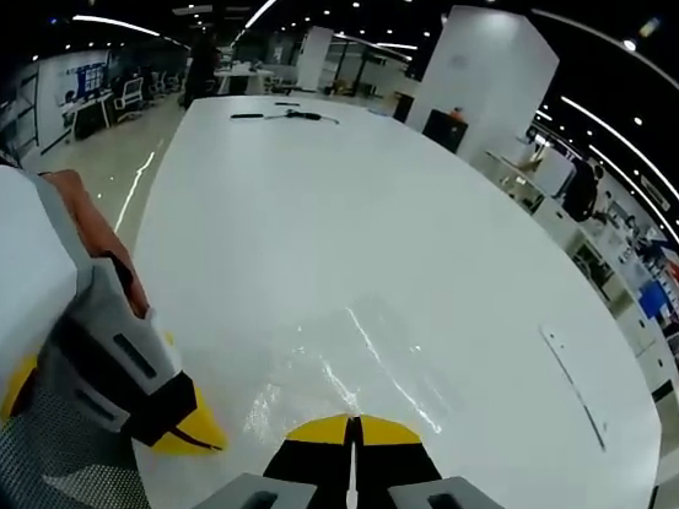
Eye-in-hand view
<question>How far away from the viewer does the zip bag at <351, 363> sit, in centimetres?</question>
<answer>24.3 centimetres</answer>
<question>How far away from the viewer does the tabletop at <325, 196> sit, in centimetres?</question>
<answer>47.4 centimetres</answer>
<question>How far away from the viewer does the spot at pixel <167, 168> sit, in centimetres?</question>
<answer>44.8 centimetres</answer>
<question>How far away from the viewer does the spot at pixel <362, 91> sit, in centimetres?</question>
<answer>503.9 centimetres</answer>
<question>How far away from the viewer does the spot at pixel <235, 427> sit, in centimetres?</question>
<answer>16.8 centimetres</answer>
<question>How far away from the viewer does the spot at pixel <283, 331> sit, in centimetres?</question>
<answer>25.2 centimetres</answer>
